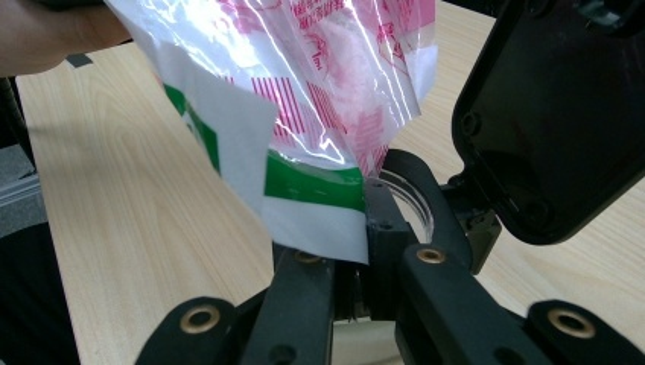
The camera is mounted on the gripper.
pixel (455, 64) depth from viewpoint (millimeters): 395
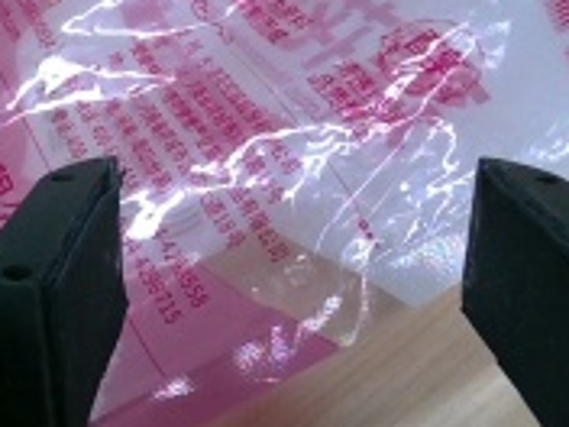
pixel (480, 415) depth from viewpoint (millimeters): 137
